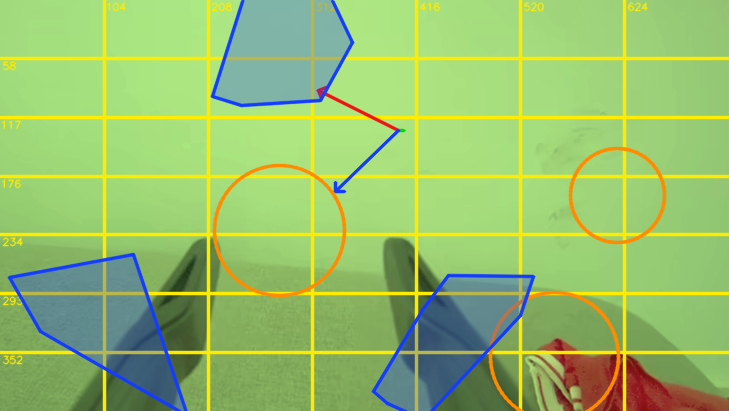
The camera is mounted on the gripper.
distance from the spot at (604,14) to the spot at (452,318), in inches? 24 inches
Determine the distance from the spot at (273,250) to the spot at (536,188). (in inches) 16 inches
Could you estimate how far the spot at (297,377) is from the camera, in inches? 12 inches
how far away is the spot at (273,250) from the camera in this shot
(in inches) 26 inches
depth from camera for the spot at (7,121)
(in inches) 23 inches
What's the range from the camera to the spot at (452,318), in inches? 3 inches
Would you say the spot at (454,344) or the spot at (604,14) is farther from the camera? the spot at (604,14)
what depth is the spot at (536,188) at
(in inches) 25 inches
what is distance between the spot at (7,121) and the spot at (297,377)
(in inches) 26 inches
